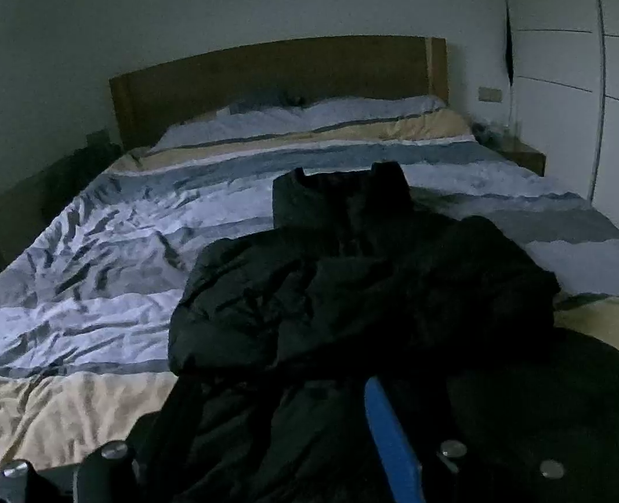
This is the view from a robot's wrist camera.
The range from the camera to the spot at (553, 101) is 1.47m.
Seen from the camera, the spot at (25, 192) lies further off than the spot at (253, 498) by about 1.23m.
In this image, the spot at (285, 8) is behind the spot at (529, 192) by roughly 0.72m.
distance from the spot at (553, 101) to the spot at (7, 194) is roughly 2.90m
Along the camera's viewing axis, the spot at (7, 194) is 1.33m out.
The depth of the spot at (75, 278) is 0.65m.
The distance from the spot at (75, 278) to the spot at (25, 192) is 1.35m.
The segment joining the spot at (529, 192) and the spot at (285, 8) has a length of 1.52m.
